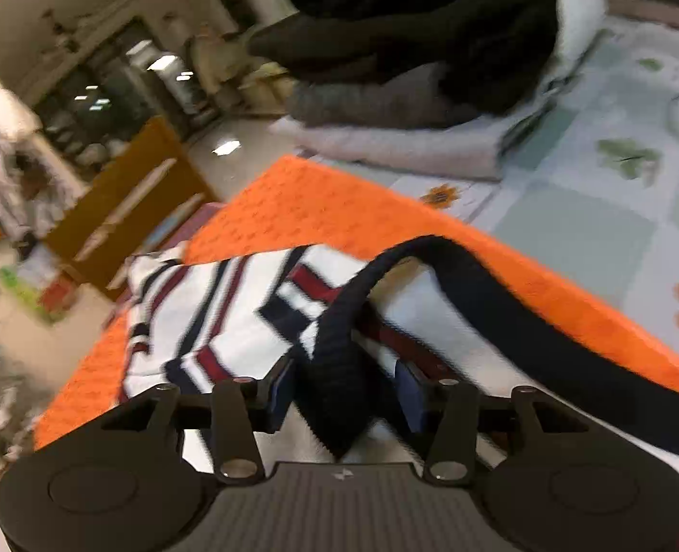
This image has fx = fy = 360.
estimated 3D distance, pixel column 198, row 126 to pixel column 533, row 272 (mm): 5021
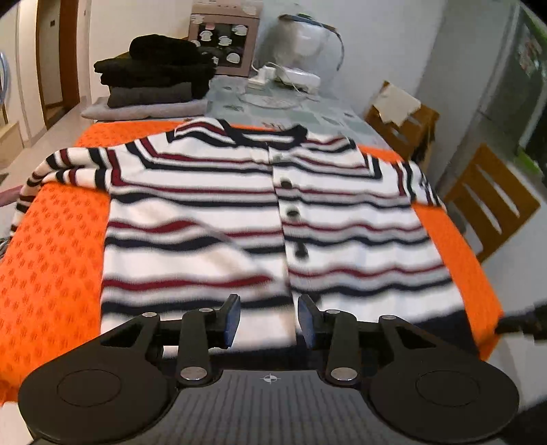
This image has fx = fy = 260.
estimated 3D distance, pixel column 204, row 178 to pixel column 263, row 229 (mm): 130
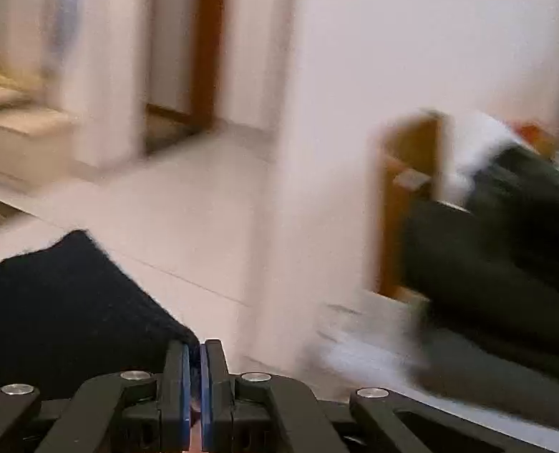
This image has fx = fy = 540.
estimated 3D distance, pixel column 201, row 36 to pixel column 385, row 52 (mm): 2511
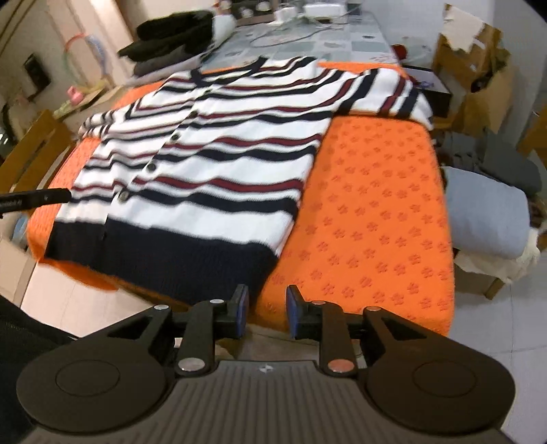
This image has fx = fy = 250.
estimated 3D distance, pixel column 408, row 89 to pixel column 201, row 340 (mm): 462
